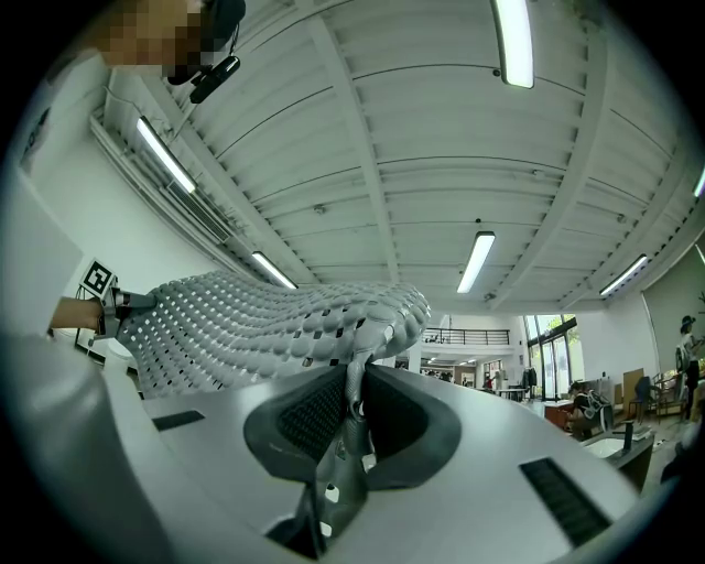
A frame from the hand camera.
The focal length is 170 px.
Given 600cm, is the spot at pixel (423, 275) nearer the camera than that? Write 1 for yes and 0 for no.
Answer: 1
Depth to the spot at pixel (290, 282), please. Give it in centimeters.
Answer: 289.4cm
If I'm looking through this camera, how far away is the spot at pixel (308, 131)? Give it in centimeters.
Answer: 106.8cm
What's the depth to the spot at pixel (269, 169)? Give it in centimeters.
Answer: 141.7cm
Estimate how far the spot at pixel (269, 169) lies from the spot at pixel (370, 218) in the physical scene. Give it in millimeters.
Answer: 1233mm
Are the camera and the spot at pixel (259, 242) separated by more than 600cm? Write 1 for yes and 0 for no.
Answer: 0
